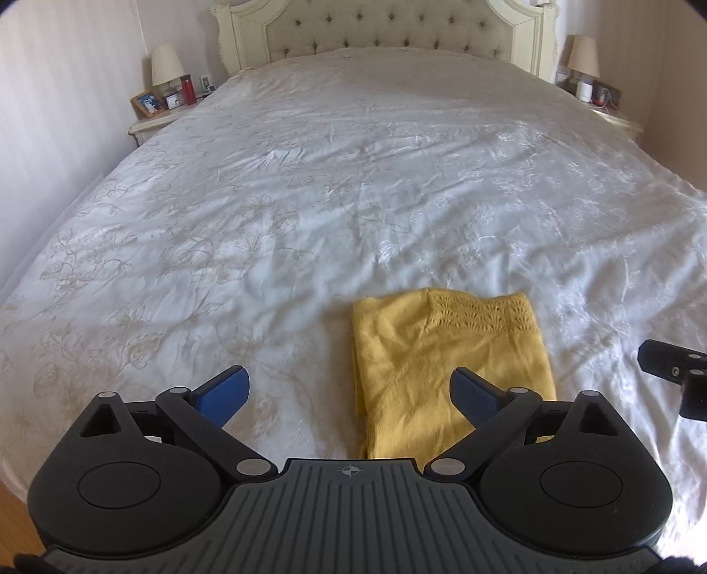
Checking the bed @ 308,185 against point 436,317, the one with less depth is point 436,317.
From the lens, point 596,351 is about 311 mm away.
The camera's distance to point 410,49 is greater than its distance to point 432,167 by 666 mm.
